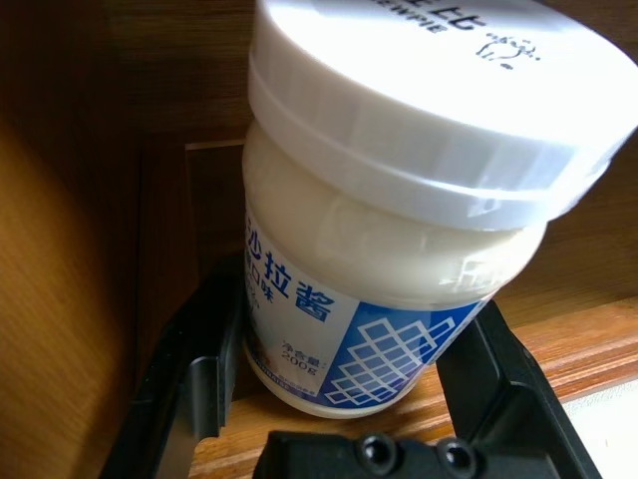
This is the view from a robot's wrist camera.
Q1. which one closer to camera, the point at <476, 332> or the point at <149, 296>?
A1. the point at <476, 332>

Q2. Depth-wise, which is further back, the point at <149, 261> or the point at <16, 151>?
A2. the point at <149, 261>

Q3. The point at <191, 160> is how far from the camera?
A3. 17.8 cm

